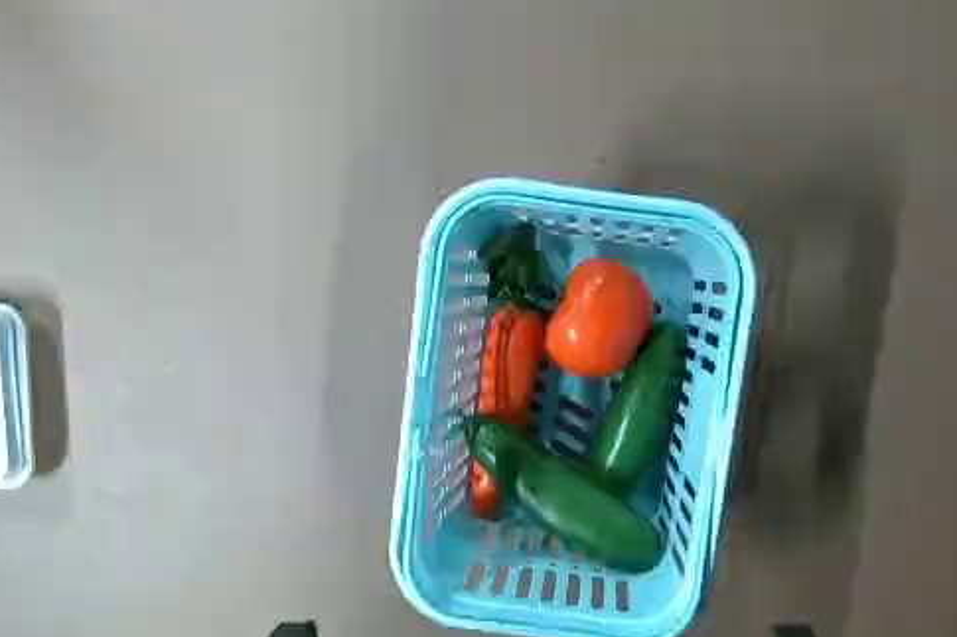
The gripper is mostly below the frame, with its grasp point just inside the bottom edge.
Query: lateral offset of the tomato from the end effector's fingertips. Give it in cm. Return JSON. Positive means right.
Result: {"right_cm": 1.4}
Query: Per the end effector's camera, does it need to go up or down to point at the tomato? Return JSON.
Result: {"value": "up"}
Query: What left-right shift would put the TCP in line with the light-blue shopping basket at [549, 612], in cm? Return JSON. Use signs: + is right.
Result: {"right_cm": -2.0}
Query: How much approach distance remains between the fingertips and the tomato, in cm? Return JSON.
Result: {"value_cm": 37.8}
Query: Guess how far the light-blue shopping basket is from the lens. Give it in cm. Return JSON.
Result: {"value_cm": 47.7}
